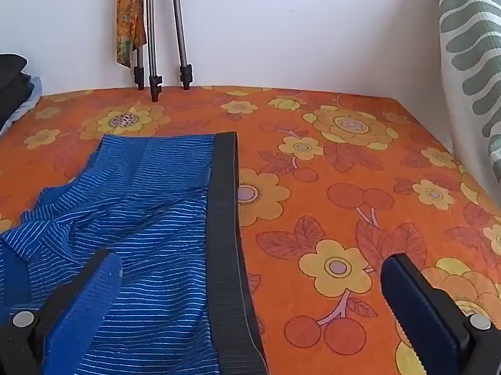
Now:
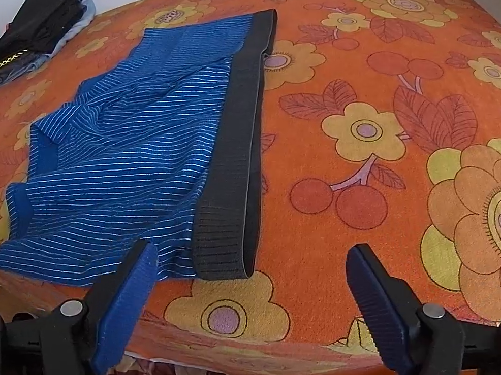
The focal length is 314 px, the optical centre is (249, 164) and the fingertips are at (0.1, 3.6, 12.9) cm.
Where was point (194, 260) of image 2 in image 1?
out of view
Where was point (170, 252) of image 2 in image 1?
out of view
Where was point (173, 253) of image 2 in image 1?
out of view
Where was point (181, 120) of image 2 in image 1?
[166, 256]
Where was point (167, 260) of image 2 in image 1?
out of view
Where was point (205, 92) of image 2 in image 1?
[184, 227]
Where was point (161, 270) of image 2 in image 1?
out of view
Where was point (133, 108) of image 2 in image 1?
[108, 234]
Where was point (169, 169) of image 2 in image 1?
[167, 311]
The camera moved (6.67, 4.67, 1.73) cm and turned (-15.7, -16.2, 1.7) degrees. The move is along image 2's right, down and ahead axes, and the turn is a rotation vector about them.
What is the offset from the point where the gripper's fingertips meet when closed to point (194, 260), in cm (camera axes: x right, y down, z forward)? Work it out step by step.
Match in image 1: out of view, so can't triangulate
Depth ≈ 15.9 cm
Right of the camera ≈ -2.9 cm
Down from the camera ≈ 5.1 cm
From the fingertips = (right, down, depth) - fingertips = (-2.9, 5.1, 15.9) - (0.1, 3.6, 12.9) = (-3.0, 1.5, 3.0) cm
Between the fingers? no
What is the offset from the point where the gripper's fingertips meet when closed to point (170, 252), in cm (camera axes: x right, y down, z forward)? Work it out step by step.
Match in image 1: out of view, so can't triangulate
Depth ≈ 17.1 cm
Right of the camera ≈ -4.5 cm
Down from the camera ≈ 5.1 cm
From the fingertips = (right, down, depth) - fingertips = (-4.5, 5.1, 17.1) - (0.1, 3.6, 12.9) = (-4.6, 1.5, 4.2) cm
Between the fingers? no
